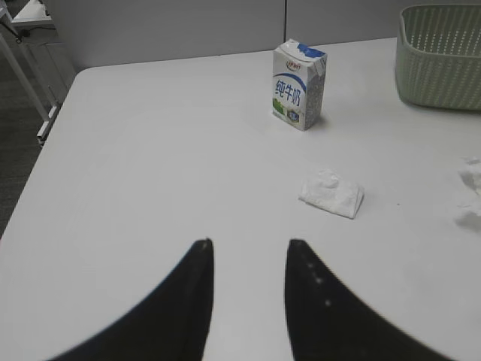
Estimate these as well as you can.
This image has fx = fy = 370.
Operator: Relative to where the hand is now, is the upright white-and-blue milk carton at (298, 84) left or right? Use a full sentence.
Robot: Relative to my fingers, the upright white-and-blue milk carton is on my right.
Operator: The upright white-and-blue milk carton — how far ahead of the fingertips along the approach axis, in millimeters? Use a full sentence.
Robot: In the gripper's forward direction, the gap from the tips to the upright white-and-blue milk carton measures 369 mm.
